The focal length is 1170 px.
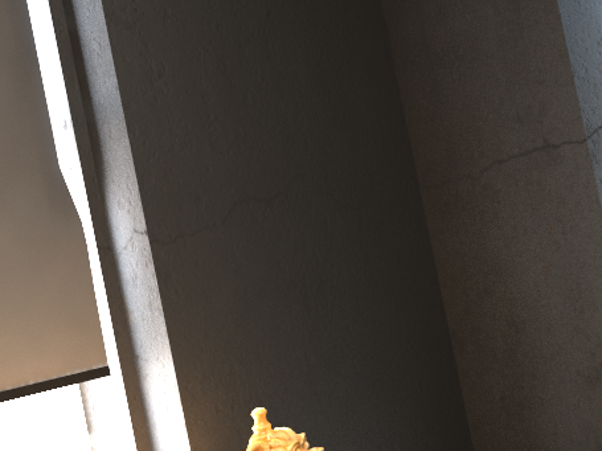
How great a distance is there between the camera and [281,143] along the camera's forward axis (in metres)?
3.68

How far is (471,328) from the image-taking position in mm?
3946

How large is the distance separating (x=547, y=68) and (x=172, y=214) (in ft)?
3.92

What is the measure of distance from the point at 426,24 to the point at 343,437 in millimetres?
1364

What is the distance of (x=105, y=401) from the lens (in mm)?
3544

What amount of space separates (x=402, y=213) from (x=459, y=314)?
0.38 meters

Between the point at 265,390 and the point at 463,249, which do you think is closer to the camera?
the point at 265,390

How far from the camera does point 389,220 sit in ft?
12.9

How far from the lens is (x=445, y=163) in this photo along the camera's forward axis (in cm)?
393

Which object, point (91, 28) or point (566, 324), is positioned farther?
point (566, 324)

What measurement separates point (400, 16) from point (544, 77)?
62 cm

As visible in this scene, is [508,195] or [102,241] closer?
[102,241]

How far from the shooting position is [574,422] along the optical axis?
3.69 m

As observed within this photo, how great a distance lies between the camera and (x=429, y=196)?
400 cm

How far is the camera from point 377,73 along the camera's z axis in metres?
3.98

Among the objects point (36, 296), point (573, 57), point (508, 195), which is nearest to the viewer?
point (36, 296)

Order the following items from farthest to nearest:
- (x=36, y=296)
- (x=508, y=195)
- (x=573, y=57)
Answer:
(x=508, y=195) > (x=573, y=57) > (x=36, y=296)

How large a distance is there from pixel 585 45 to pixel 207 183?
118cm

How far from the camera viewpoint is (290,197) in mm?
3669

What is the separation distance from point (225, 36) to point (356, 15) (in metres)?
0.56

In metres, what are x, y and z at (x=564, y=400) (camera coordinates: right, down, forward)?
(0.80, 0.54, 3.70)

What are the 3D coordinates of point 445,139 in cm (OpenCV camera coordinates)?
(47, -28, 392)

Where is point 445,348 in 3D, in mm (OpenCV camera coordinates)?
(478, 413, 4001)
